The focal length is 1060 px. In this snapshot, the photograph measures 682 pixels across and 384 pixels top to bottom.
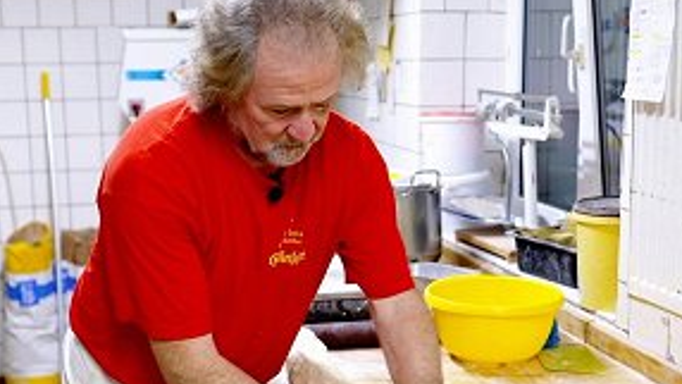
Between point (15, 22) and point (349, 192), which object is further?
point (15, 22)

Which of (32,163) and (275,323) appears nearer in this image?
(275,323)

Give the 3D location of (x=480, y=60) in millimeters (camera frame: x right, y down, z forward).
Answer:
(386, -360, 2981)

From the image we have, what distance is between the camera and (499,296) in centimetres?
199

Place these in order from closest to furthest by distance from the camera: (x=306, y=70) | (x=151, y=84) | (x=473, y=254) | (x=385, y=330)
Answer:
(x=306, y=70) → (x=385, y=330) → (x=473, y=254) → (x=151, y=84)

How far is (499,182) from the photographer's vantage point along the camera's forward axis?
2.95 meters

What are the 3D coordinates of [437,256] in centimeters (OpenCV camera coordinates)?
(25, 17, 271)

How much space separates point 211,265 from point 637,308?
32.4 inches

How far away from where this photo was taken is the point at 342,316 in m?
2.32

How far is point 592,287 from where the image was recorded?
6.40 ft

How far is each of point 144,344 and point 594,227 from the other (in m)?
0.83

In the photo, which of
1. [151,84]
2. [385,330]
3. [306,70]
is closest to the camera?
[306,70]

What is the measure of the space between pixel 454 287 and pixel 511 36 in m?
1.15

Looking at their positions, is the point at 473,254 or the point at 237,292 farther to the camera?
the point at 473,254

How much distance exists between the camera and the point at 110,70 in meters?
3.97

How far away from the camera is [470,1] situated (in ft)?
9.67

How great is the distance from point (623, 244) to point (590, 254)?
244mm

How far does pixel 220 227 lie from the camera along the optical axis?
4.79 feet

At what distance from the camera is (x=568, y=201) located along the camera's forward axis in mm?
2692

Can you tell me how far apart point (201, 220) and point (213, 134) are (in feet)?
0.42

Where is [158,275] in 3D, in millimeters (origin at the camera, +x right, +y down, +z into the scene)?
(-239, 109, 1378)

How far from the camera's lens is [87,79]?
396 centimetres

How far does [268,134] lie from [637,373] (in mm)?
826
